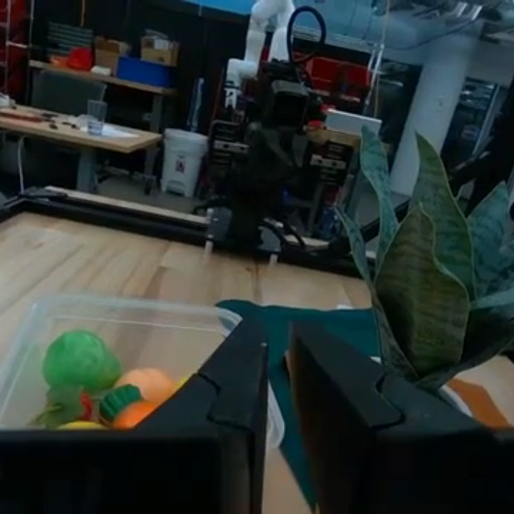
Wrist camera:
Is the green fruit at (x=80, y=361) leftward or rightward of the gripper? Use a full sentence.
With the gripper as reference, the green fruit at (x=80, y=361) sits to the left.
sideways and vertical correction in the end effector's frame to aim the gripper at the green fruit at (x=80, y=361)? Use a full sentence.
To center the green fruit at (x=80, y=361) on the tool axis, the gripper moves 126 mm to the left and 130 mm down.
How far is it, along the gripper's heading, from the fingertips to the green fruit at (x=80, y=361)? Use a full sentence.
In the gripper's forward direction, the gap from the tips to the green fruit at (x=80, y=361) measures 197 mm.
